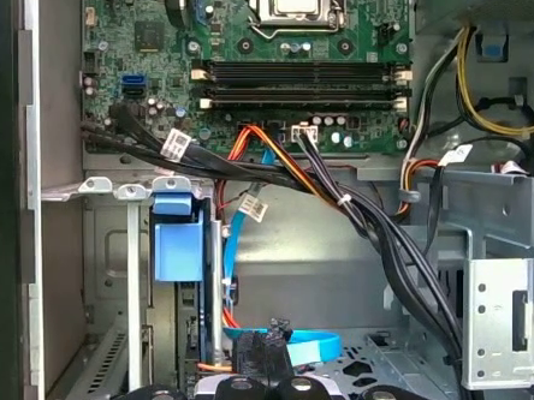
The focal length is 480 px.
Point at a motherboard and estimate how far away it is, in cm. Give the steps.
Position in the image: (248, 3)
Edges: (84, 12), (408, 12)
Span in pixels = 408 − 84 = 324 px
Actual span ≈ 24.3 cm
Depth = focal length × actual span ÷ span in pixels = 480 × 24.3 ÷ 324 = 36.0 cm
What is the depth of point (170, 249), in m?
0.215
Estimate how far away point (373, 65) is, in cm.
35.4
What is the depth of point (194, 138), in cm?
35.5
